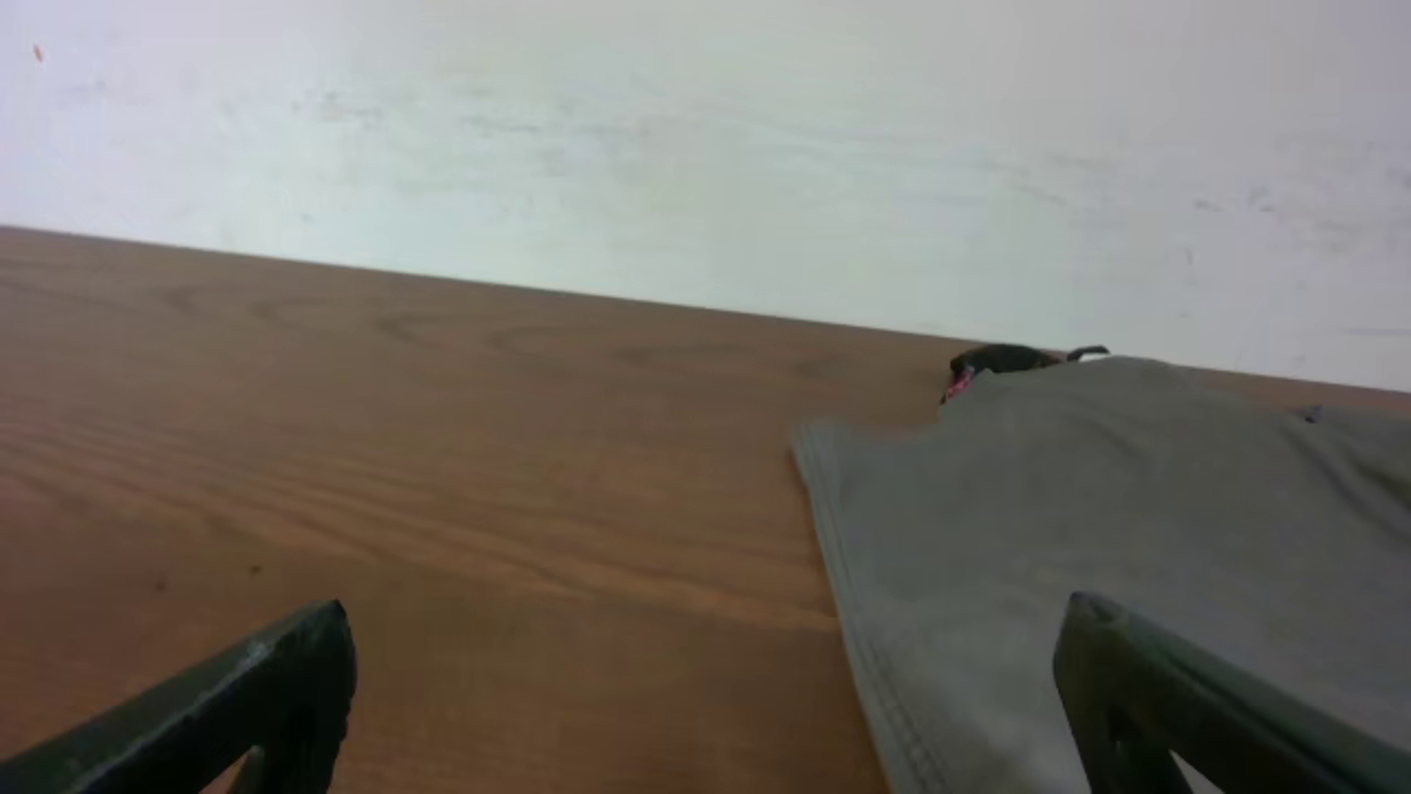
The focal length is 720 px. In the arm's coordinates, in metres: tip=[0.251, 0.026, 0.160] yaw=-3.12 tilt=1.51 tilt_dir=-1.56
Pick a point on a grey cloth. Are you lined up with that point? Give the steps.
Grey cloth: pixel (1099, 477)
Spot straight below the gripper: below the picture
Gap right in the picture ≈ 0.233 m
Gap up in the picture ≈ 0.271 m
Picture right, in the arm's axes = (cos(yaw), sin(yaw)) = (cos(-3.12), sin(-3.12)) = (-1.000, -0.022)
Picture up, in the arm's axes = (-sin(yaw), cos(yaw)) = (0.022, -1.000)
Move = gap right × picture right + gap up × picture up = 0.233 × (-1.000, -0.022) + 0.271 × (0.022, -1.000) = (-0.227, -0.276) m
Target = tip + move = (0.251, 0.026) + (-0.227, -0.276) = (0.024, -0.250) m
Distance to move = √((-0.227)² + (-0.276)²) = 0.357 m
Lined up (within 0.02 m)? 0.357 ≥ 0.02, so no
